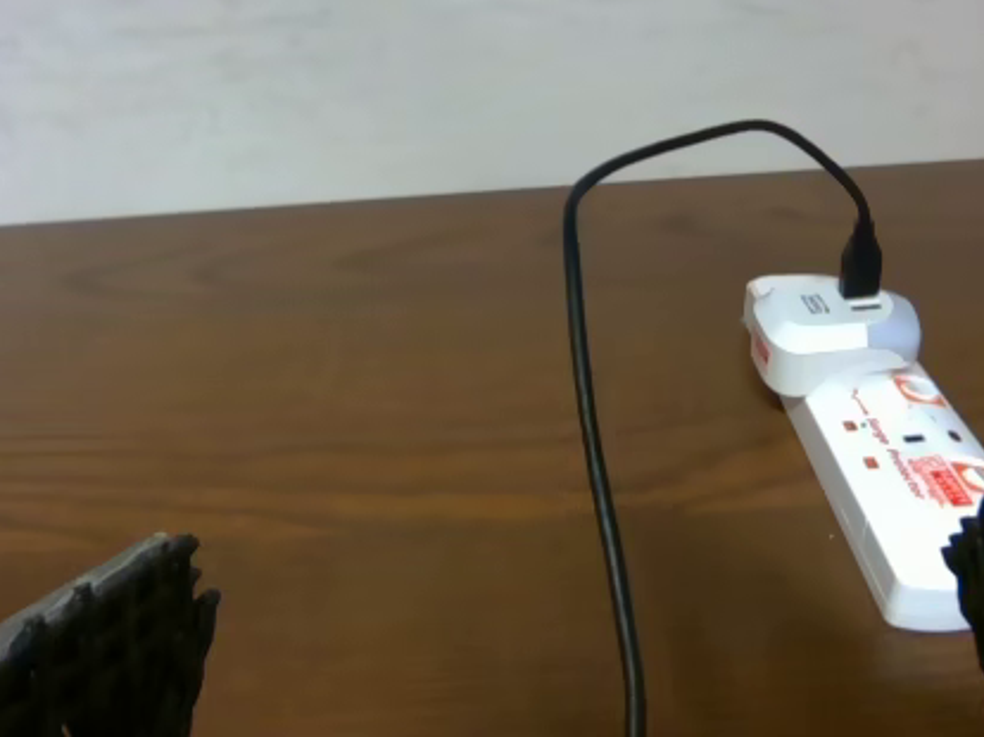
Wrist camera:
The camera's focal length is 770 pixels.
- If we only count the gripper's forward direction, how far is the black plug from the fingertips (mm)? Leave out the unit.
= 246
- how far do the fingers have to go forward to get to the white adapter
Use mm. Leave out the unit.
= 177
